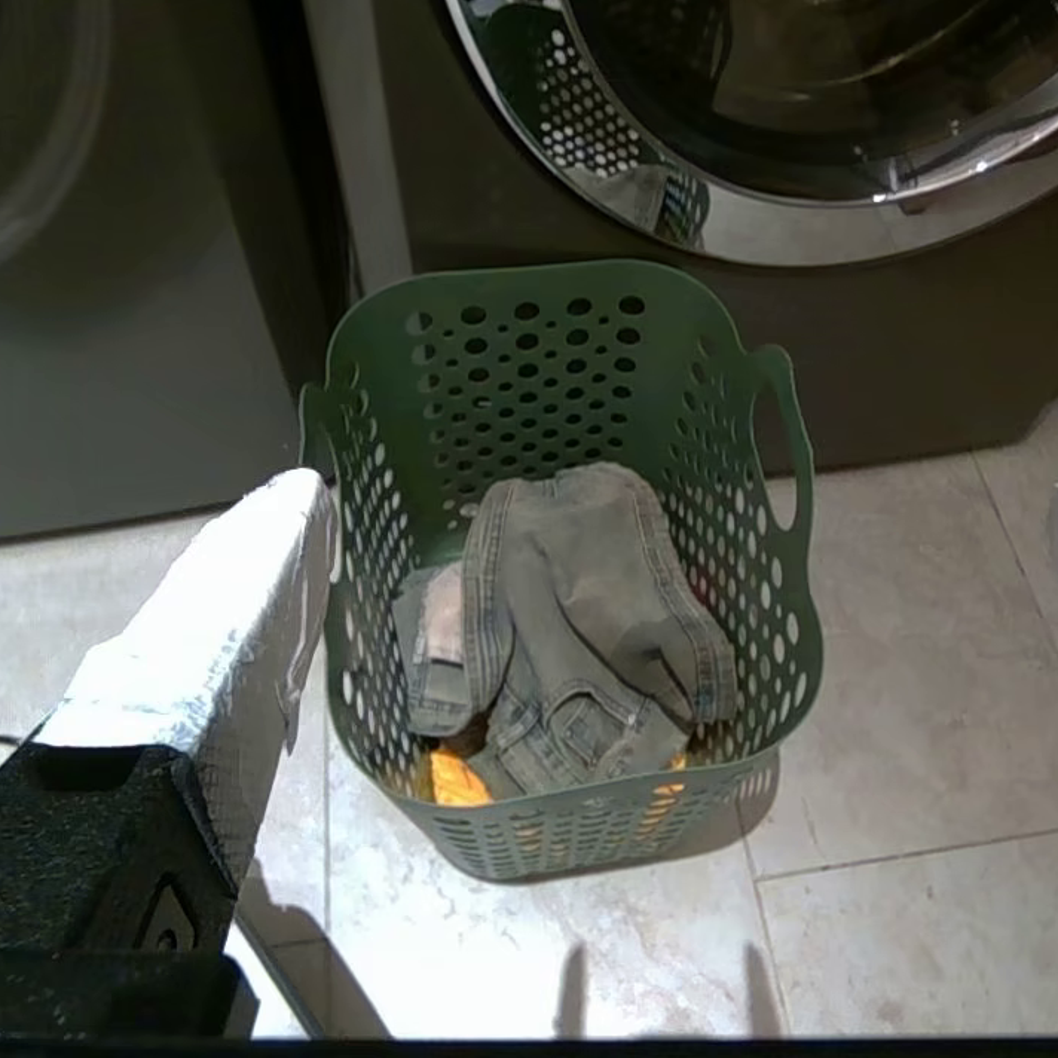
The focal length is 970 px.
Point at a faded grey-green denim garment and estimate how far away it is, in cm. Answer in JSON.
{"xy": [601, 661], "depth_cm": 74.0}
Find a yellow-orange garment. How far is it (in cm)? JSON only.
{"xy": [455, 780], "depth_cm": 77.2}
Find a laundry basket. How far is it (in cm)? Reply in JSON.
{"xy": [528, 372], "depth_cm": 78.2}
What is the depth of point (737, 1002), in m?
0.74
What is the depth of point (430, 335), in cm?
72.8
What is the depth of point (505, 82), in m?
0.59
